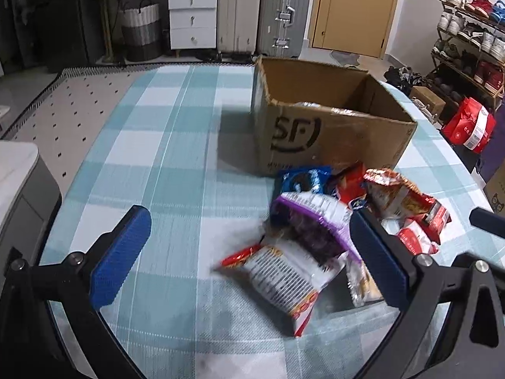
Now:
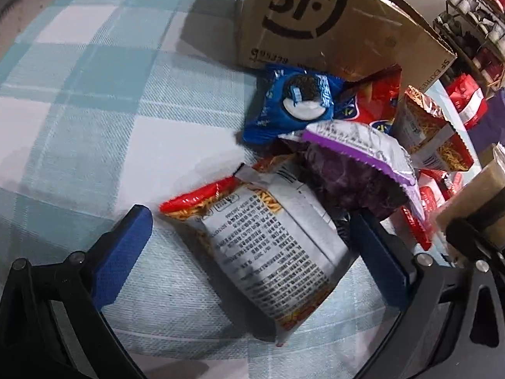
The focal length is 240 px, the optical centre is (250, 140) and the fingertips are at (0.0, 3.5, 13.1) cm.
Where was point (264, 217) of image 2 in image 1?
[274, 259]
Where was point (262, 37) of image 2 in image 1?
[272, 156]
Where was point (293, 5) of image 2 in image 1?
[287, 133]
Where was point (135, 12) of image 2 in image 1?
[179, 137]
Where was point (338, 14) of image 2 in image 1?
[317, 132]
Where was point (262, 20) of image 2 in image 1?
[270, 146]
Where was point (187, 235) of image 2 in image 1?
[238, 276]
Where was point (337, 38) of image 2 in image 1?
[321, 145]
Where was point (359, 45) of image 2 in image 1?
[337, 145]
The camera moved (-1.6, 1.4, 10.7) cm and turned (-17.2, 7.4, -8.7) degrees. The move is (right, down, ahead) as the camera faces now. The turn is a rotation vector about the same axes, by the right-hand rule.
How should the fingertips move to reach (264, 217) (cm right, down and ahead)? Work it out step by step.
Match in image 1: (274, 259)
Lens distortion: too large to triangulate
Depth ~ 10.4 cm
Right of the camera ~ 0.6 cm
Down from the camera ~ 3.5 cm
From the fingertips = (right, down, depth) - fingertips = (0.6, 3.5, 10.4) - (0.0, 3.5, 13.1) = (0.6, 0.0, -2.7) cm
Between the fingers? maybe
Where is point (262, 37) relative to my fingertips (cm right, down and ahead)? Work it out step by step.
Match in image 1: (272, 156)
Lens distortion: too large to triangulate
Depth ~ 17.2 cm
Right of the camera ~ 0.9 cm
Down from the camera ~ -8.0 cm
From the fingertips = (right, down, depth) - fingertips = (0.9, -8.0, 17.2) - (0.0, 3.5, 13.1) = (0.9, -11.5, 4.1) cm
Between the fingers? no
